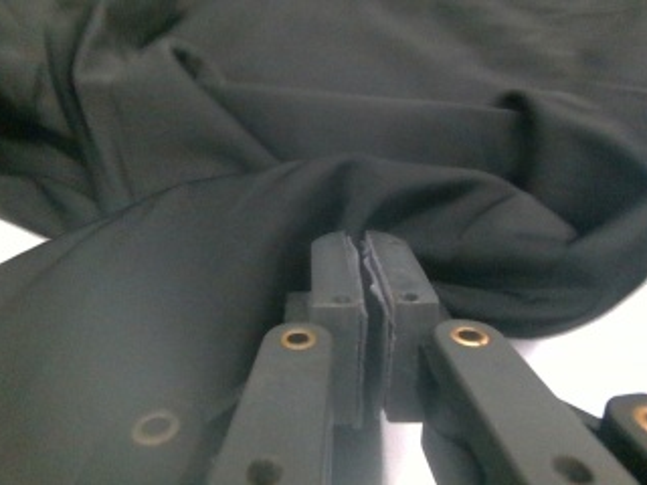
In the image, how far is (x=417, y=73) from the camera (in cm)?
16.7

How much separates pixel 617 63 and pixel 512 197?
10.9 centimetres

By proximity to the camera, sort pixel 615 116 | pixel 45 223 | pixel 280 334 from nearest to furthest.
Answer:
pixel 280 334, pixel 45 223, pixel 615 116

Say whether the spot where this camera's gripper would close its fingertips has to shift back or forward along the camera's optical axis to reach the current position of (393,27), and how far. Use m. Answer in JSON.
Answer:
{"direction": "forward", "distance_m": 0.064}

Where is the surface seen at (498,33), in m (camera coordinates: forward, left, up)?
(0.181, -0.072, 0.086)

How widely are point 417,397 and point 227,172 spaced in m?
0.079

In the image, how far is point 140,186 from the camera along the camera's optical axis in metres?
0.114

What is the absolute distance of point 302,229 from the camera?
0.378ft

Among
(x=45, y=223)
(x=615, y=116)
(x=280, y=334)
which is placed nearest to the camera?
(x=280, y=334)

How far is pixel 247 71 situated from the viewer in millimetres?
155

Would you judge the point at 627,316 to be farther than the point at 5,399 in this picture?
Yes

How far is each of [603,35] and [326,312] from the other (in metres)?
0.189

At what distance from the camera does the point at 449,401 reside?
63mm

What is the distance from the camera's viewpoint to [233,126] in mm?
123

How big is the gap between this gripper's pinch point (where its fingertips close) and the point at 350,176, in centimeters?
2.9

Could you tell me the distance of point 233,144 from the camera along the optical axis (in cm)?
12.3

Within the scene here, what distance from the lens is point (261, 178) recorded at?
12.0 centimetres

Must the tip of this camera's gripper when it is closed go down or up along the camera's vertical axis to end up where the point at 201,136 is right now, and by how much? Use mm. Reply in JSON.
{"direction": "up", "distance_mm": 35}

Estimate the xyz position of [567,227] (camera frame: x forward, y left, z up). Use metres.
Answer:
(0.122, -0.067, 0.004)

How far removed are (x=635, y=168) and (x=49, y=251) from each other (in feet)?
0.522

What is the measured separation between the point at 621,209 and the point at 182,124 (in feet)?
0.414

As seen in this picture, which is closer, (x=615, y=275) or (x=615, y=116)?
(x=615, y=275)

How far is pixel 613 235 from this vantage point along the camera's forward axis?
0.120 meters

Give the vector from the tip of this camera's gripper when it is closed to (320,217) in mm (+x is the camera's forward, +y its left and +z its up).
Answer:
(8, 8, 13)

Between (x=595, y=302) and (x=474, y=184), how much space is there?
0.042m

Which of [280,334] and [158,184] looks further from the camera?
[158,184]

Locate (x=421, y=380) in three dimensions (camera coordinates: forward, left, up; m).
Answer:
(0.077, -0.017, -0.024)
